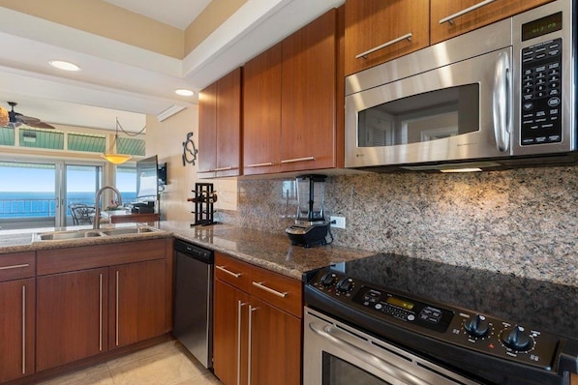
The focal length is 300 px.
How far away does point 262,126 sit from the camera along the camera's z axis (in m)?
2.00

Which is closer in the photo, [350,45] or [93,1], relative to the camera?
[350,45]

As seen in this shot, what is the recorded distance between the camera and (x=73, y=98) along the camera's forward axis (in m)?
3.38

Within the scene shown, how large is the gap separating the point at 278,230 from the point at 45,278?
5.19 feet

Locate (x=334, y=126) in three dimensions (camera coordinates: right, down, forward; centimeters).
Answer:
(23, -34, 152)

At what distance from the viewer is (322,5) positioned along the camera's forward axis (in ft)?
5.10

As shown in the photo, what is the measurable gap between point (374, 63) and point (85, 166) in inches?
309

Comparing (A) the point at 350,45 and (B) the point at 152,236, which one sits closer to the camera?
(A) the point at 350,45

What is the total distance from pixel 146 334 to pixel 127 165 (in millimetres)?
6612

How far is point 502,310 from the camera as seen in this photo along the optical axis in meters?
0.89

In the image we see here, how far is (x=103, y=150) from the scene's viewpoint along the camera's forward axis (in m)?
7.15

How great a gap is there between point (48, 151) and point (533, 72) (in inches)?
322

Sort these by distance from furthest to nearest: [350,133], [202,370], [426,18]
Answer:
[202,370], [350,133], [426,18]

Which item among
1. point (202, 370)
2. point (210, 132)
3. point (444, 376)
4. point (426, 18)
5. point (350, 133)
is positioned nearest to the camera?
point (444, 376)

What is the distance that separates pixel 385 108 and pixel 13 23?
2274mm

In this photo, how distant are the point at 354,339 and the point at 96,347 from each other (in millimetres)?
1976

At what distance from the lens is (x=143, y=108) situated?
3.93m

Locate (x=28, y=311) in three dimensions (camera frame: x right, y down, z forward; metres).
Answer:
(-1.62, 0.74, 1.85)

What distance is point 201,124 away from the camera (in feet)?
8.95

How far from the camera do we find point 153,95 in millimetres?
3029

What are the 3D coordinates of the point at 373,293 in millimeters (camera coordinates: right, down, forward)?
(299, 359, 1072)

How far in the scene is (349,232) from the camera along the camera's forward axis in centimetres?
187

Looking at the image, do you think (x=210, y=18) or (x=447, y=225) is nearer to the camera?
(x=447, y=225)
